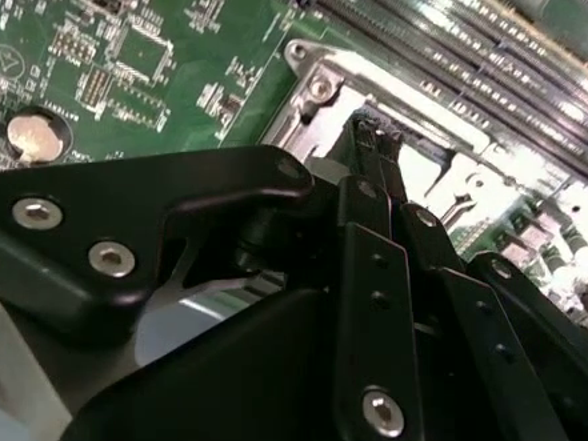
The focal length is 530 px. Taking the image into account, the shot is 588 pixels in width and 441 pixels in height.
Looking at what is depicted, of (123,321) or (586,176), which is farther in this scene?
(586,176)

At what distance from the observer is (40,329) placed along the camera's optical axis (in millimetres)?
74

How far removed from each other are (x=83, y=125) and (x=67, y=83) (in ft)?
0.055

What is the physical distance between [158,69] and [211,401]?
143 mm

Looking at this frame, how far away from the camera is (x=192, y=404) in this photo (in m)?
0.066

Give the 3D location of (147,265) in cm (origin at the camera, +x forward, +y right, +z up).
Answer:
(7.6, -2.1, -0.6)

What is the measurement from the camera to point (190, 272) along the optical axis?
105 mm

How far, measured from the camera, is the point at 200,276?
4.23 inches

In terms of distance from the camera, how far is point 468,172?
192 mm

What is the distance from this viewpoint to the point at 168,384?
0.220ft

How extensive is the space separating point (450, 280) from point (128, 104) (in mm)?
139

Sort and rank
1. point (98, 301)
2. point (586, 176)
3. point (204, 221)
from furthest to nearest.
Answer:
point (586, 176)
point (204, 221)
point (98, 301)

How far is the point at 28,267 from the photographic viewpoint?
0.070 meters

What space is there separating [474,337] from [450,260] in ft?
0.099

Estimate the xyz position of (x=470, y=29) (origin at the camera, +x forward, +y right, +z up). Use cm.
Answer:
(16.3, 5.7, 6.1)

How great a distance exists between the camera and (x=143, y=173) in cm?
9.3

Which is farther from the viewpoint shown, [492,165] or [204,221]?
[492,165]

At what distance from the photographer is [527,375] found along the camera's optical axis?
81 millimetres

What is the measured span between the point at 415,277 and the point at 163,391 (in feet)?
0.195

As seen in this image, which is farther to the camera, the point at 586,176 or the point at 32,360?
the point at 586,176

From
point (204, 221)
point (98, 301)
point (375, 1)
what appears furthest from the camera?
point (375, 1)

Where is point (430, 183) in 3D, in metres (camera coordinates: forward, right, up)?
(0.194, 0.051, 0.014)
